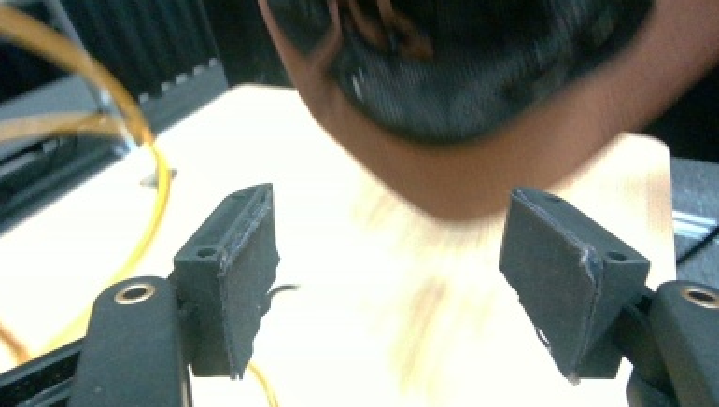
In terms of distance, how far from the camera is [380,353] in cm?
27.8

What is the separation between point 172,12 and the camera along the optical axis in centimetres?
229.2

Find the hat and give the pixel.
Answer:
(480, 99)

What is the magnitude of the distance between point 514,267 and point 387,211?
0.29 metres

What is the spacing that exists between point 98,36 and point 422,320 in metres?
2.35

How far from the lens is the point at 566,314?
79mm

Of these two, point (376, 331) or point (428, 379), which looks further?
point (376, 331)

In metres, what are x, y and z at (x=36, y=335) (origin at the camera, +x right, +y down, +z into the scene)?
(-0.262, 0.107, 0.322)

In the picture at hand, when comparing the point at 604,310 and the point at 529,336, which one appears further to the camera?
the point at 529,336

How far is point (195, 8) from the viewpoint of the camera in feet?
7.88

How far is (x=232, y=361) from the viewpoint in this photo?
0.08 meters

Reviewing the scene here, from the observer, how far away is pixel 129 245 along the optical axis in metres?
0.40

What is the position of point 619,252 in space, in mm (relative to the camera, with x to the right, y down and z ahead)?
(46, 9, 71)

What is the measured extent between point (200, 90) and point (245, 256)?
2.51 meters

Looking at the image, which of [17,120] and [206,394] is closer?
[206,394]

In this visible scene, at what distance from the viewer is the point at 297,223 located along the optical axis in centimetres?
39.4

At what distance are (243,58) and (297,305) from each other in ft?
4.79

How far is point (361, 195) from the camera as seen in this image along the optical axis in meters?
0.42

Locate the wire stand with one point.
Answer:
(161,176)
